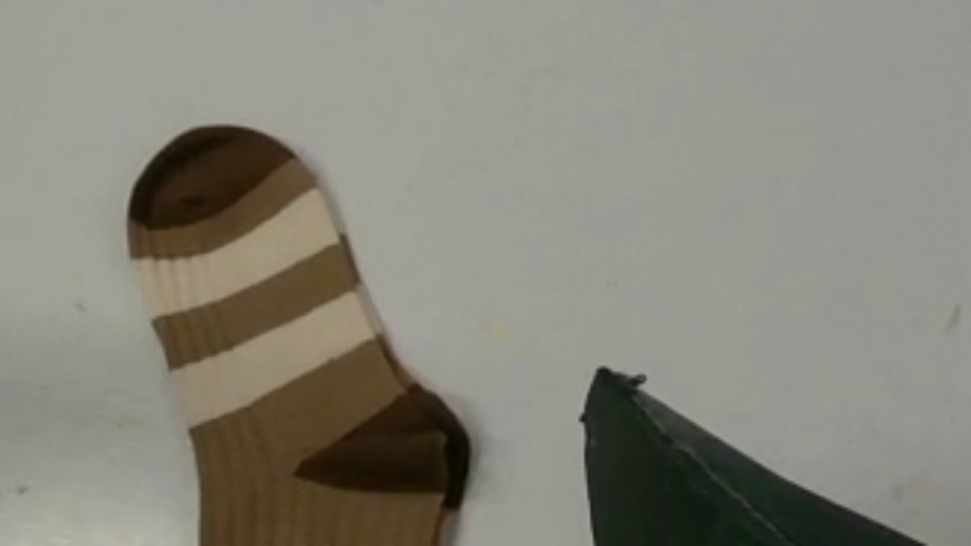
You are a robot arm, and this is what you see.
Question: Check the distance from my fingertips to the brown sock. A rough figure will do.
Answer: 26 cm.

